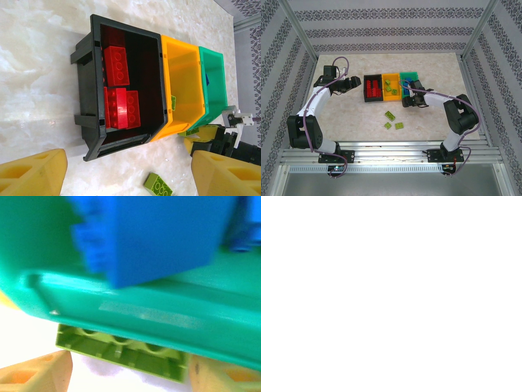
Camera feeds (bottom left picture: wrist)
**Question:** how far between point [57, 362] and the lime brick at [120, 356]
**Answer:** The Euclidean distance from point [57, 362] to the lime brick at [120, 356] measures 29 mm.

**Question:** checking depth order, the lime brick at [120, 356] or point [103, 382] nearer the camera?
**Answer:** Of the lime brick at [120, 356] and point [103, 382], nearest the camera position is the lime brick at [120, 356].

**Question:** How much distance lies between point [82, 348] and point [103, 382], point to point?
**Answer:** Taking depth into account, point [82, 348] and point [103, 382] are 35 mm apart.

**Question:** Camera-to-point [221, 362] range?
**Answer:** The z-distance from the camera to point [221, 362] is 74 mm.

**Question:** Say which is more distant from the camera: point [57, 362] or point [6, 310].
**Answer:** Comparing point [57, 362] with point [6, 310], the object at greater depth is point [6, 310].

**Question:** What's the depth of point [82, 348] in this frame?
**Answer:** In camera coordinates, point [82, 348] has a depth of 84 mm.

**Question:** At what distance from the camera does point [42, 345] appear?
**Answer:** From the viewpoint of this photo, point [42, 345] is 110 mm away.

